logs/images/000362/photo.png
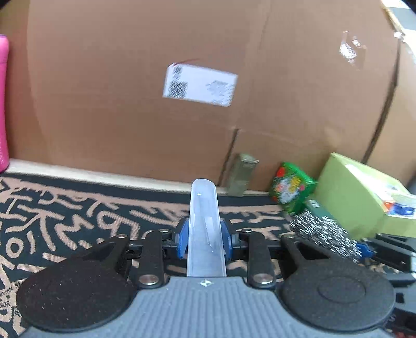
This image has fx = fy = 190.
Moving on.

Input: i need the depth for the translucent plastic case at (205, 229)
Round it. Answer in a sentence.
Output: The translucent plastic case at (205, 229) sits 13 cm from the camera.
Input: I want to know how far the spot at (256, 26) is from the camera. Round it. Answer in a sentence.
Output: The spot at (256, 26) has a depth from the camera of 17 cm.
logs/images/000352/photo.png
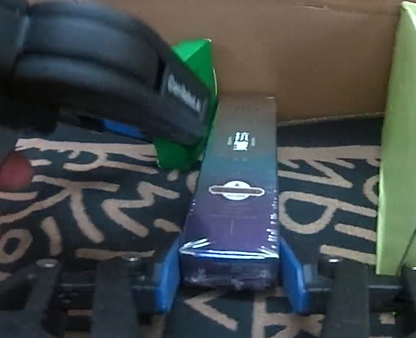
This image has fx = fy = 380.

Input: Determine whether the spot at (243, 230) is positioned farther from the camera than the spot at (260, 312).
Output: no
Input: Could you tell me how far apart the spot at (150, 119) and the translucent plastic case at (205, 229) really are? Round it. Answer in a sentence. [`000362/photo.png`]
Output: The 3D distance between the spot at (150, 119) and the translucent plastic case at (205, 229) comes to 16 cm.
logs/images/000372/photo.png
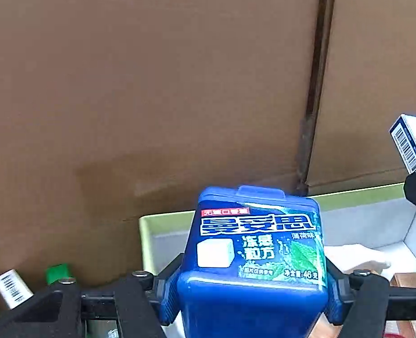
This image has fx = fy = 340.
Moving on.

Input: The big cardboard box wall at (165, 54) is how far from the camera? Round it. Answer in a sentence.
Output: The distance between the lens and the big cardboard box wall at (165, 54) is 22 cm.
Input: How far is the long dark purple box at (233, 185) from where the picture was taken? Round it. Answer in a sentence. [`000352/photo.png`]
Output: The camera is separated from the long dark purple box at (233, 185) by 16 cm.
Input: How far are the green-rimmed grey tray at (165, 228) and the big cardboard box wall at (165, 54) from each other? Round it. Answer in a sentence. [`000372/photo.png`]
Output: Taking depth into account, the green-rimmed grey tray at (165, 228) and the big cardboard box wall at (165, 54) are 13 cm apart.
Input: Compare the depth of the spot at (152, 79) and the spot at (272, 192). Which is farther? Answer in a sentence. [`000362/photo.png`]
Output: Comparing the spot at (272, 192) and the spot at (152, 79), the more distant object is the spot at (272, 192).
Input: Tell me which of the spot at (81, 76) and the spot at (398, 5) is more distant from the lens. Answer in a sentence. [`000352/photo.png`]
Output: Comparing how far the spot at (81, 76) and the spot at (398, 5) are from the camera, the farther is the spot at (398, 5).
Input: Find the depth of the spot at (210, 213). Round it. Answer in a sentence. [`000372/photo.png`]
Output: The camera sees the spot at (210, 213) at a depth of 13 cm.
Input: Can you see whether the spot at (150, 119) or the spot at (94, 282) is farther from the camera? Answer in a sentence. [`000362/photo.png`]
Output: Between the spot at (150, 119) and the spot at (94, 282), the more distant from the lens is the spot at (150, 119).
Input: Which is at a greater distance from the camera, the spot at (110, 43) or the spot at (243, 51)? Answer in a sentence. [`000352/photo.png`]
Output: Between the spot at (110, 43) and the spot at (243, 51), the greater distance from the camera belongs to the spot at (243, 51).
